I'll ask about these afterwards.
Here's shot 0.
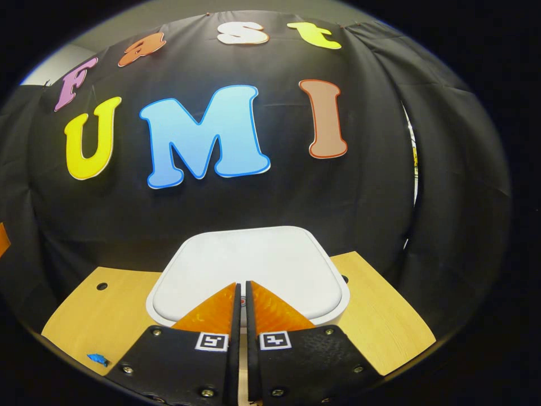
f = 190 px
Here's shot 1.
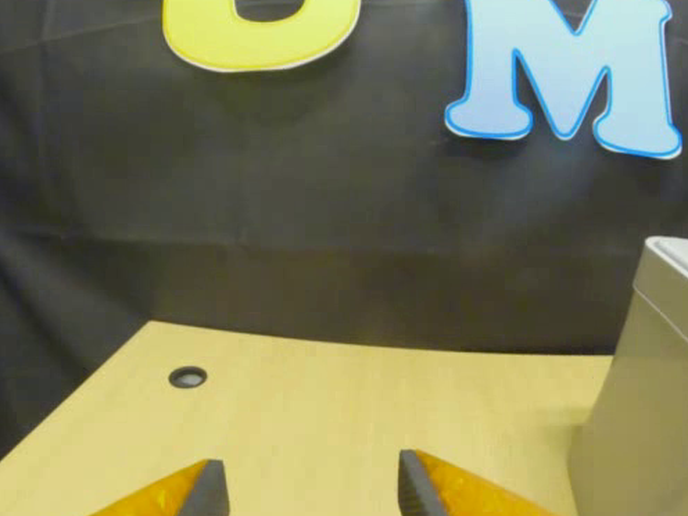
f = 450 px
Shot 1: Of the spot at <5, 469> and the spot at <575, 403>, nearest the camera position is the spot at <5, 469>.
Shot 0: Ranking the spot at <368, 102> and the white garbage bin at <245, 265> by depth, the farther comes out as the spot at <368, 102>.
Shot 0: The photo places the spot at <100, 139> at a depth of 334 mm.
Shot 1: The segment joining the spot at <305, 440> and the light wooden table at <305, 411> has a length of 58 mm.
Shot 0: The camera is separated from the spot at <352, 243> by 635 mm.
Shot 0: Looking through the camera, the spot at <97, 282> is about 369 mm away.
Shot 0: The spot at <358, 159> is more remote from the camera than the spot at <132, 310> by 242 mm.
